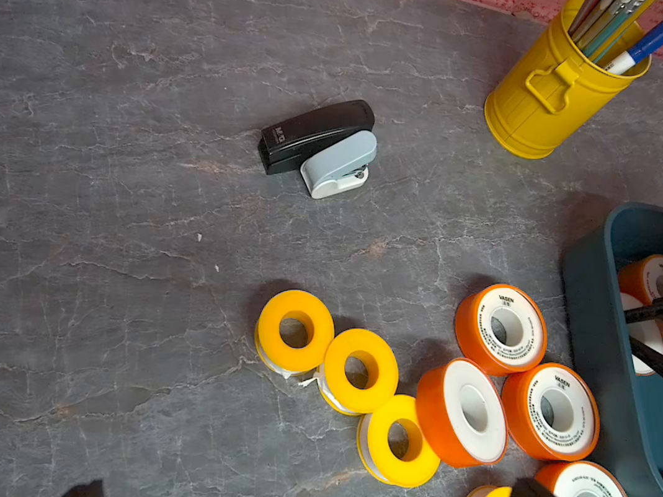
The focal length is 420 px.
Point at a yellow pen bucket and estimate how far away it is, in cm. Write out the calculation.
Pixel: (554, 91)
Edges: (526, 54), (591, 116)
Size in the image = sqrt((591 - 526)**2 + (116 - 54)**2) = 90 px
True size ~ 8.2 cm
Depth = focal length * true size / size in the image = 420 * 8.2 / 90 = 38.3 cm
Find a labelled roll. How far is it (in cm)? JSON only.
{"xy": [459, 406], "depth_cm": 29.9}
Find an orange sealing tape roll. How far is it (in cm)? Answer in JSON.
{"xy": [500, 321], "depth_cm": 37.7}
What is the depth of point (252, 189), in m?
0.371
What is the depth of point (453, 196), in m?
0.418
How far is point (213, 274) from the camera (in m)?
0.336
